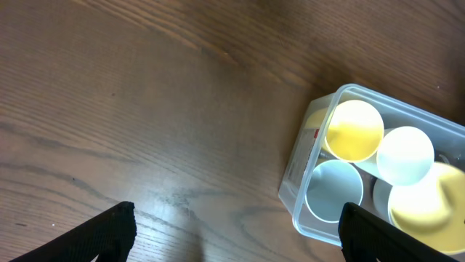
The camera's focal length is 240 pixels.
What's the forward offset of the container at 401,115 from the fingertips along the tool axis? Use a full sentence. The fingertips would come level with the container at 401,115 after a forward move of 207 millimetres.
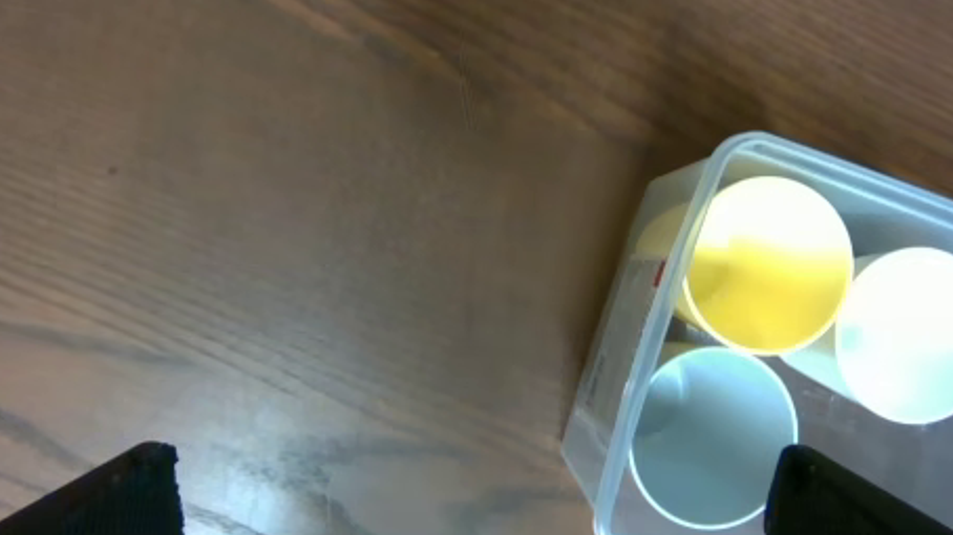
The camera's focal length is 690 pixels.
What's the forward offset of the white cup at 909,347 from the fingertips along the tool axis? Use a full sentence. The fingertips would come level with the white cup at 909,347 after a forward move of 171 millimetres.
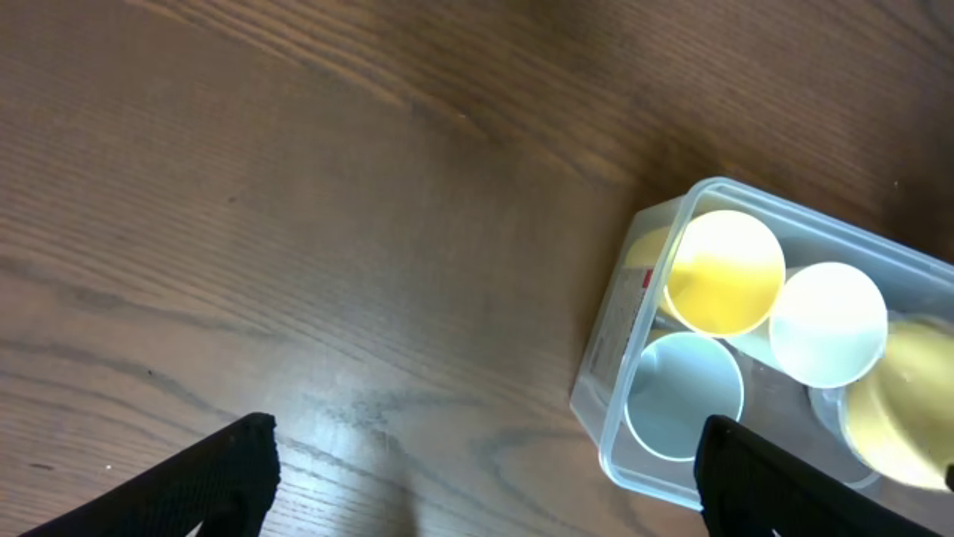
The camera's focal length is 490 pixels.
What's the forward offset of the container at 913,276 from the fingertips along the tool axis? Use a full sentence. The fingertips would come level with the container at 913,276 after a forward move of 207 millimetres.
